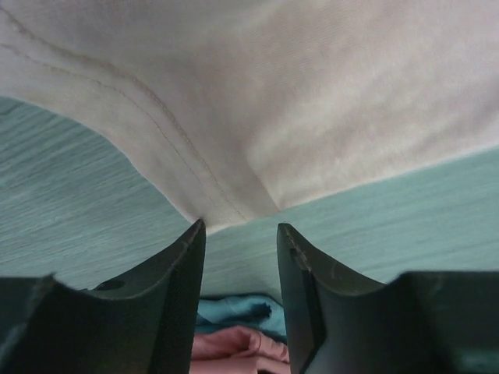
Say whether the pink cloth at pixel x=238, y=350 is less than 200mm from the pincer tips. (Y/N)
Y
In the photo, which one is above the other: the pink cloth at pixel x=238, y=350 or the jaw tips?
the jaw tips
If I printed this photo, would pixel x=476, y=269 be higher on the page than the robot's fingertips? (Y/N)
N
